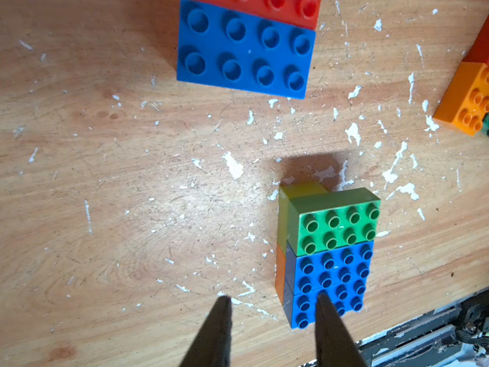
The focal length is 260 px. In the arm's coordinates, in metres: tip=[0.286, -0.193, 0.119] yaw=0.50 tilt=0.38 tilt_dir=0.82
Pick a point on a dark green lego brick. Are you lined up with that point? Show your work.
Dark green lego brick: pixel (332, 221)
Going straight down, the gripper lands at: (221, 188)
Gap right in the picture: about 0.066 m
Gap up in the picture: about -0.015 m
Picture right, in the arm's axes = (cos(yaw), sin(yaw)) = (cos(0.50), sin(0.50)) = (0.878, 0.479)
Picture up, in the arm's axes = (-sin(yaw), cos(yaw)) = (-0.479, 0.878)
Move = gap right * picture right + gap up * picture up = 0.066 * (0.878, 0.479) + (-0.015) * (-0.479, 0.878) = (0.065, 0.018) m
New position = tip + move = (0.286, -0.193) + (0.065, 0.018) = (0.351, -0.175) m
Distance to move = sqrt(0.065^2 + 0.018^2) = 0.067 m
Lined up (within 0.02 m)? 0.067 >= 0.02, so no
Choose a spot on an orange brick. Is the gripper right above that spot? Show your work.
Orange brick: pixel (475, 85)
Going straight down, the gripper lands at: (221, 188)
Gap right in the picture: about 0.202 m
Gap up in the picture: about 0.059 m
Picture right, in the arm's axes = (cos(yaw), sin(yaw)) = (cos(0.50), sin(0.50)) = (0.878, 0.479)
Picture up, in the arm's axes = (-sin(yaw), cos(yaw)) = (-0.479, 0.878)
Move = gap right * picture right + gap up * picture up = 0.202 * (0.878, 0.479) + 0.059 * (-0.479, 0.878) = (0.149, 0.149) m
New position = tip + move = (0.286, -0.193) + (0.149, 0.149) = (0.435, -0.044) m
Distance to move = sqrt(0.149^2 + 0.149^2) = 0.211 m
Lined up (within 0.02 m)? 0.211 >= 0.02, so no
